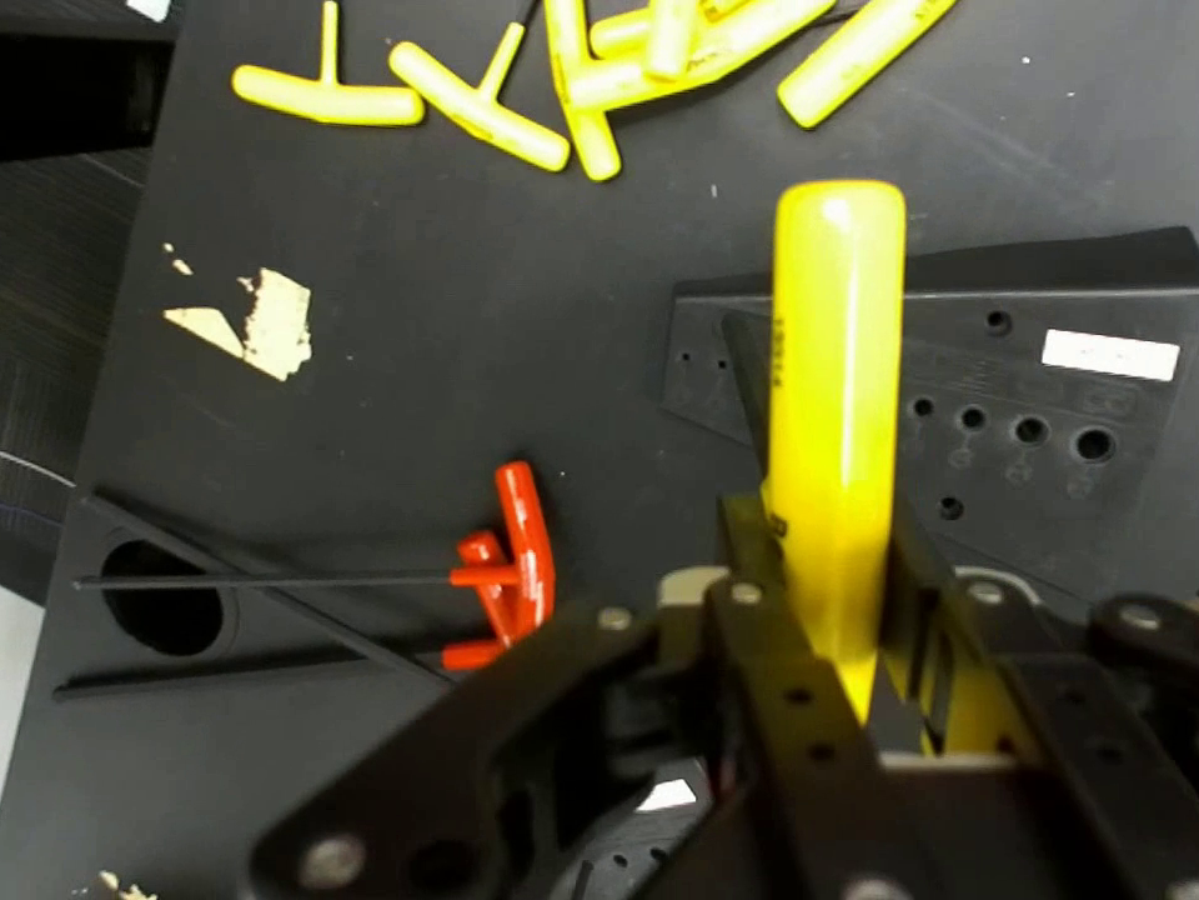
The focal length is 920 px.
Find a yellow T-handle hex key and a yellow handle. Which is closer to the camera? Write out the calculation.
Yellow T-handle hex key: pixel (843, 216), depth ≈ 13.6 cm
Yellow handle: pixel (811, 83), depth ≈ 34.1 cm
Depths: 13.6 < 34.1
Answer: yellow T-handle hex key
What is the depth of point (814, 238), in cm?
13.8
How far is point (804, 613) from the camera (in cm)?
15.0
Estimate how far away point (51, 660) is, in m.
0.54
